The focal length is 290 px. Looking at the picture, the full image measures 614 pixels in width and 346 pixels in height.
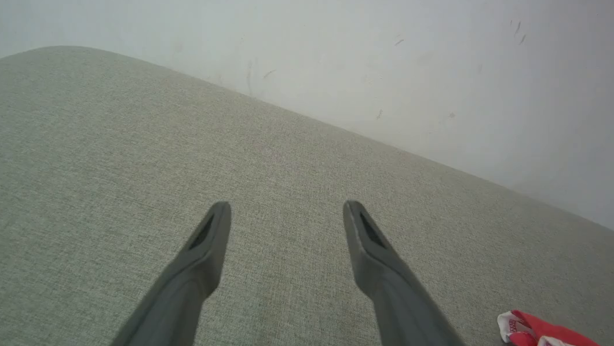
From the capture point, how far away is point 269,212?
0.24 metres

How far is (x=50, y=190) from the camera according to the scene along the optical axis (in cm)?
19.4

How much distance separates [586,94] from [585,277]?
0.34 m

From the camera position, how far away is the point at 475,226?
0.32 m

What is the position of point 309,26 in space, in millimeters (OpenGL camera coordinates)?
(4, 248, -480)

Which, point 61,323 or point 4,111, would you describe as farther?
point 4,111

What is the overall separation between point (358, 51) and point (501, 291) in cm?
40.4

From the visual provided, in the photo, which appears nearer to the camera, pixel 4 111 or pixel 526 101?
pixel 4 111

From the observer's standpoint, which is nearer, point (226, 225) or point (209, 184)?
point (226, 225)

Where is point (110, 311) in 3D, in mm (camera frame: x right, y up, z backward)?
(-111, -78, -156)

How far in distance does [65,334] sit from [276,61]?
0.48m

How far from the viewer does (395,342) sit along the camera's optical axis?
0.06 m

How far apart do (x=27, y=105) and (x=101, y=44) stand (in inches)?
14.61

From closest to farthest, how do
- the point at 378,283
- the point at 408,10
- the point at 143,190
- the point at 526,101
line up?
the point at 378,283 → the point at 143,190 → the point at 408,10 → the point at 526,101

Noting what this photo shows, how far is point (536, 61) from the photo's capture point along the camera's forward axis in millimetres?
464

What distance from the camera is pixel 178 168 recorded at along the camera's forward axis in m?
0.24

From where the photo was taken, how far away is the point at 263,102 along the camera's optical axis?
0.42m

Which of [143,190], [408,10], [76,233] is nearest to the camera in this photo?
[76,233]

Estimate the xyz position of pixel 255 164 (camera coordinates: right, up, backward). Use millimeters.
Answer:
(-51, 9, -281)

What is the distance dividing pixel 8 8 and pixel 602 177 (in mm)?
1246

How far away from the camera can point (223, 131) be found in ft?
1.02

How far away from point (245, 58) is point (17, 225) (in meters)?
0.44

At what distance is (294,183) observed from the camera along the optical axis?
27.5 cm
